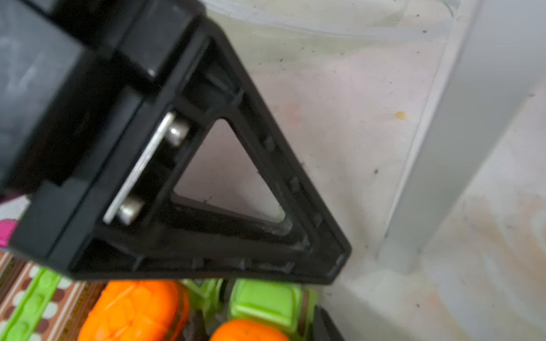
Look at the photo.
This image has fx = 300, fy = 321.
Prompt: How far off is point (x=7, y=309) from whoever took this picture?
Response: 9.1cm

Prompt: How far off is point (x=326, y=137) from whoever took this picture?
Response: 16.0cm

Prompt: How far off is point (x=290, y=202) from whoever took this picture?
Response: 8.7cm

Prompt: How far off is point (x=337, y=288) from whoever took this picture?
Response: 11.9cm

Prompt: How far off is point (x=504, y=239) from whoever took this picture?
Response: 12.5cm

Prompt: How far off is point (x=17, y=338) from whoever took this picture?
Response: 8.6cm

